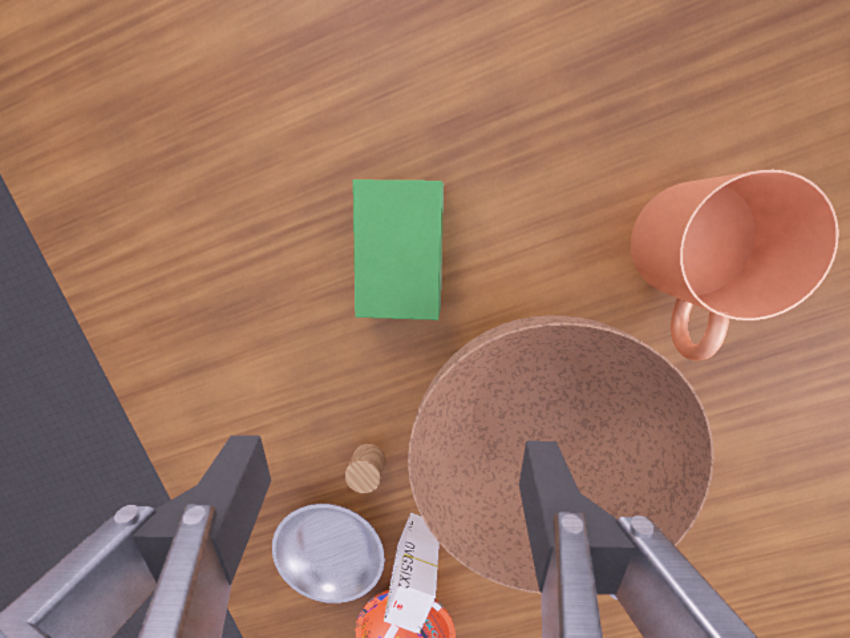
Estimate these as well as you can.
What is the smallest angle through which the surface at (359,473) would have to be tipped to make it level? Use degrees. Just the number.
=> 0
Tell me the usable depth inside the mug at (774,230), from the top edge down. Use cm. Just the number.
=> 6.5
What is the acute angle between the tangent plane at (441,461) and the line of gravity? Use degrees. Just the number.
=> 32
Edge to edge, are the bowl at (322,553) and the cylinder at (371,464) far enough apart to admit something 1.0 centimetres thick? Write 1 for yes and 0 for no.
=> 1
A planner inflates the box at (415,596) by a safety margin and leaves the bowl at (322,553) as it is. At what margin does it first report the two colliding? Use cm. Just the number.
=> 0.8
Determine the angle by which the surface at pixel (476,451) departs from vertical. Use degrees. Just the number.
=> 52
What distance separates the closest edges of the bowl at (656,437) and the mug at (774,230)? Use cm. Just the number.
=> 1.7
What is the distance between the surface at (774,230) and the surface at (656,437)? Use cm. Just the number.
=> 14.7
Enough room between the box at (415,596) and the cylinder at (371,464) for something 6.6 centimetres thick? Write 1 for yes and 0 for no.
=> 0
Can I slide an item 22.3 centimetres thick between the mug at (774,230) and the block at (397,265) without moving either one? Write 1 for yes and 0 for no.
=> 0
